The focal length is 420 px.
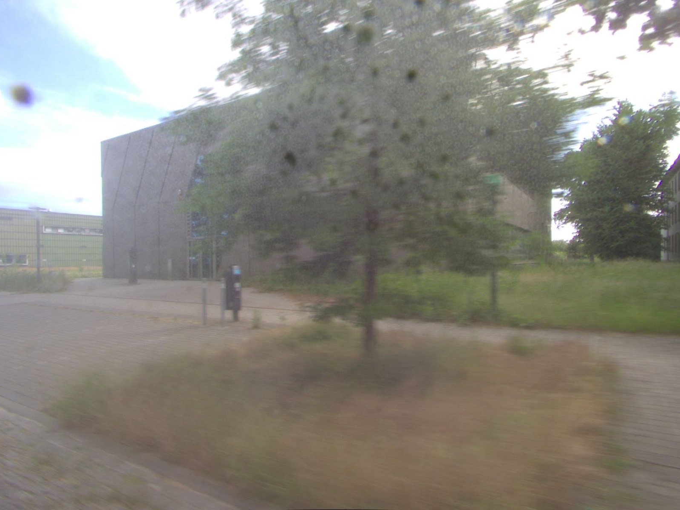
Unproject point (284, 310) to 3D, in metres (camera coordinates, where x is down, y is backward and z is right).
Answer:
(1.55, -12.00, -1.60)

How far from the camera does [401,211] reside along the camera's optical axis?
13.6 feet

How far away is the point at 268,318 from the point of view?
10.5 metres

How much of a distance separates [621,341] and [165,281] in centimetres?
2444

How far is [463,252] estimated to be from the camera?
4.80 metres

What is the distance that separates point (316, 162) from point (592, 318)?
647cm

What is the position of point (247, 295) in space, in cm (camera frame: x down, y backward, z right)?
(152, -1645, -365)

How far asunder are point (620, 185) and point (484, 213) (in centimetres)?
4570

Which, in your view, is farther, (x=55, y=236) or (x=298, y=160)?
(x=55, y=236)

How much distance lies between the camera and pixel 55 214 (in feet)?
253

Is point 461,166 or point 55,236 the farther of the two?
point 55,236

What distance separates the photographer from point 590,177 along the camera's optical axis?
4.54m

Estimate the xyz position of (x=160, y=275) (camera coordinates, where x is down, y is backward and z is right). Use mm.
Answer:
(1310, -27679, -11991)

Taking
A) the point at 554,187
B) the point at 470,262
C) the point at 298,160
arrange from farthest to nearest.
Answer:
the point at 470,262 > the point at 554,187 > the point at 298,160

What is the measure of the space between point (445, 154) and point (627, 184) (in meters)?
45.3

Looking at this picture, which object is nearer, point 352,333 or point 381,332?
point 381,332

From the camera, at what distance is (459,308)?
1007 cm

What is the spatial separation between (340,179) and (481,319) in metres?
4.74

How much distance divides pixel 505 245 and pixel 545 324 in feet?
11.6

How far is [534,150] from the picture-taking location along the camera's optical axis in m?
3.52

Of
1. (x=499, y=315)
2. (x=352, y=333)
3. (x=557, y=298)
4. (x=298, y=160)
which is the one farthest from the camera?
(x=557, y=298)

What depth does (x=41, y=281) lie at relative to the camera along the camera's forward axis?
2181 centimetres

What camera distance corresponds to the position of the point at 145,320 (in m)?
11.0
